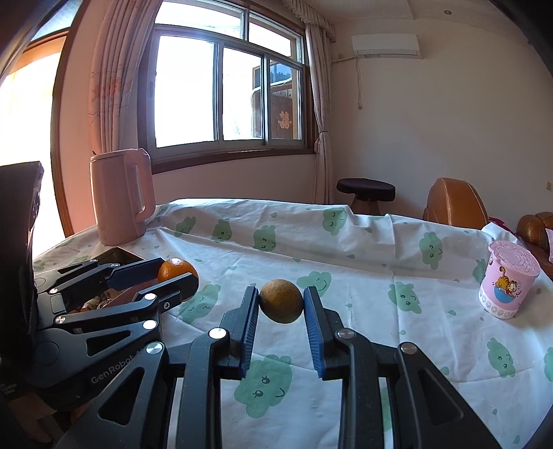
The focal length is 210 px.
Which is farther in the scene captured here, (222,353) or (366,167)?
(366,167)

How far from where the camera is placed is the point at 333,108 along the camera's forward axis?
7.007 feet

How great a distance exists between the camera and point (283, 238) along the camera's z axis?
0.358m

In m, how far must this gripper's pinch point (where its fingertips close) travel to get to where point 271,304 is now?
0.017

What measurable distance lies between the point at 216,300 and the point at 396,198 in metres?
2.365

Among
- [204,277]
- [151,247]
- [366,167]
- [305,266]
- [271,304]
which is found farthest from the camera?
[366,167]

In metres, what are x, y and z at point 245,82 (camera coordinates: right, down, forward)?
(-0.286, -1.316, 1.428)

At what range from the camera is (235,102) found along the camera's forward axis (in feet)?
4.697

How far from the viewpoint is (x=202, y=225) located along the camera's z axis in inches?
16.65

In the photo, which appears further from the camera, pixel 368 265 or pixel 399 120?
pixel 399 120

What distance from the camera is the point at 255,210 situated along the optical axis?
40.4cm

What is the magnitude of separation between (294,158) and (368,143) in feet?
2.938

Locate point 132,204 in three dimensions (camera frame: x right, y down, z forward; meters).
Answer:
(-0.338, -0.077, 0.401)

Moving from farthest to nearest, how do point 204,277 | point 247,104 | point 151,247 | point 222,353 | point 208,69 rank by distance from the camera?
point 247,104 → point 208,69 → point 151,247 → point 204,277 → point 222,353

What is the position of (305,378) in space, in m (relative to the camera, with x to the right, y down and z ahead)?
(0.022, 0.120, 0.151)

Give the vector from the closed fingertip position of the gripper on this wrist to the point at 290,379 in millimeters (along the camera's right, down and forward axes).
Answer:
(8, 84, 23)

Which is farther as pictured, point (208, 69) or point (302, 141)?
point (302, 141)

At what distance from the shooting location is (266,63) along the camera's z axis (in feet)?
4.727

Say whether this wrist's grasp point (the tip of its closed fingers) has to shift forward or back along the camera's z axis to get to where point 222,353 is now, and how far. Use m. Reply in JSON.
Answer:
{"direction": "back", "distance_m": 0.058}

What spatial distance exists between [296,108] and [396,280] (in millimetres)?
2254

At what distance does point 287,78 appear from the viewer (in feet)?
5.859

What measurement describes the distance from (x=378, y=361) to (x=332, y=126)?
2.640 meters

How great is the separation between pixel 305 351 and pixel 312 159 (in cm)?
230.6

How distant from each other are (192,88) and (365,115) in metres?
1.823

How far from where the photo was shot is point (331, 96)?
81.89 inches

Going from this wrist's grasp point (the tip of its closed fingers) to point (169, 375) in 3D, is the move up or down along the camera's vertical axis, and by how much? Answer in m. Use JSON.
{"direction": "down", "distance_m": 0.017}

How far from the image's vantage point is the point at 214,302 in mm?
243
